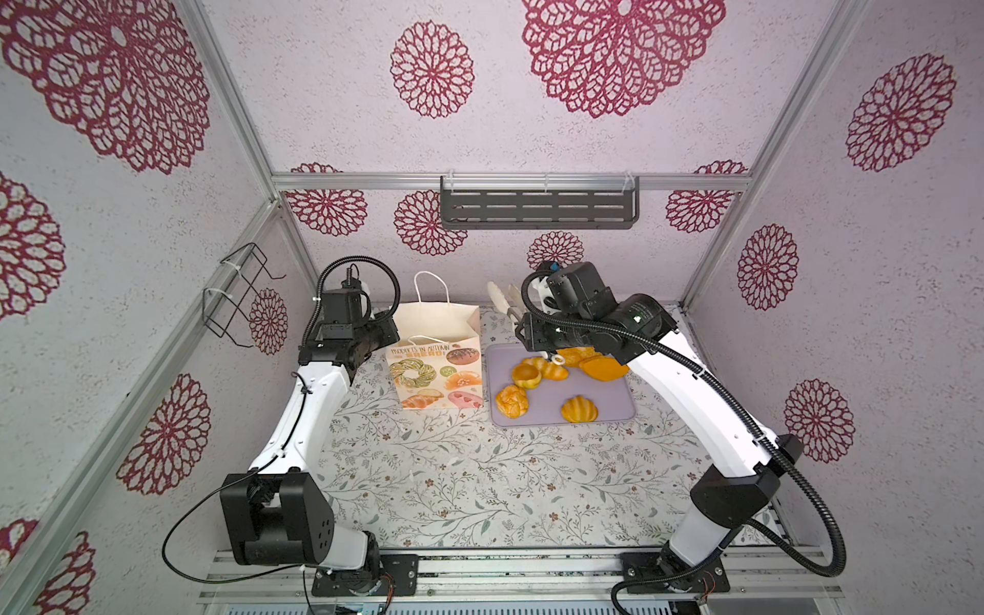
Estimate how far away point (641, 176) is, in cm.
93.6
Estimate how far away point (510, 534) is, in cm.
80.9
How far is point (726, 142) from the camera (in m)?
0.896
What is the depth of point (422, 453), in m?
0.926
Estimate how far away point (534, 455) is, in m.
0.920
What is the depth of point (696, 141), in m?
0.893
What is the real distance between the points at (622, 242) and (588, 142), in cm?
32.3
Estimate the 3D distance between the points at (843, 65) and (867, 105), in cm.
11.9
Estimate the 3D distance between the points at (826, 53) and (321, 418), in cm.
111.8
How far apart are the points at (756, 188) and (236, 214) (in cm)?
123.2
